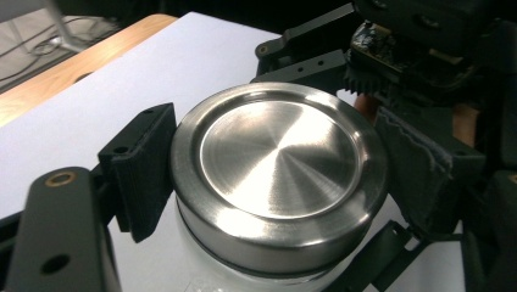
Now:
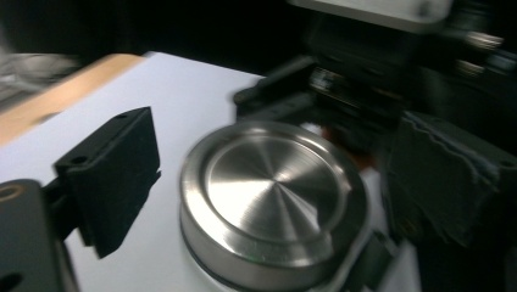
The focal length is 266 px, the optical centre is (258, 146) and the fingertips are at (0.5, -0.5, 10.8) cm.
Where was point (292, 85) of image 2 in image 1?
[326, 39]
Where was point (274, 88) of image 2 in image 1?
[304, 40]
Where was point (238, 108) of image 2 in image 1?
[260, 62]
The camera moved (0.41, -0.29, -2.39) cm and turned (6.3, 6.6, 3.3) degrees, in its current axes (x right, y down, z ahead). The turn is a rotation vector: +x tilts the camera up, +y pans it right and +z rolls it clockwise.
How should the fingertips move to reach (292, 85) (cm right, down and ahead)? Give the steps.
In image 1: (326, 39)
Lens distortion: too large to triangulate
Depth by eye ≈ 15.7 cm
Right of the camera = (x − centre x) × depth / focal length = (292 − 258) × 15.7 / 266 = 2.0 cm
Down from the camera = (y − centre y) × depth / focal length = (85 − 146) × 15.7 / 266 = -3.6 cm
From the fingertips = (right, down, depth) − fingertips = (2.0, -3.6, 15.7) − (0.5, -0.5, 10.8) = (1.5, -3.1, 4.9) cm
If I closed now, would that point be between the fingertips? no
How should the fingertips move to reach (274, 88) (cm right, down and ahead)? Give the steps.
In image 1: (304, 40)
Lens distortion: small
Without the rotation = (304, 40) rotated by (-6.3, -6.6, -3.3) degrees = (267, 72)
Shift in y = 72 − 88 = -16 px
Pixels from centre = 72 − 146 = -74 px
Depth = (focal length × move down − pixels from centre × move ahead) / shift = (266 × (-0.29) − (-74) × (-2.39)) / (-16) = (-77.14 − 176.86) / (-16) = -254 / (-16) = 15.9 cm
Right of the camera = (x − centre x) × depth / focal length = (274 − 258) × 15.9 / 266 = 1.0 cm
Down from the camera = (y − centre y) × depth / focal length = (88 − 146) × 15.9 / 266 = -3.5 cm
From the fingertips = (right, down, depth) − fingertips = (1.0, -3.5, 15.9) − (0.5, -0.5, 10.8) = (0.5, -3.0, 5.1) cm
If I closed now, would that point be between the fingertips? no
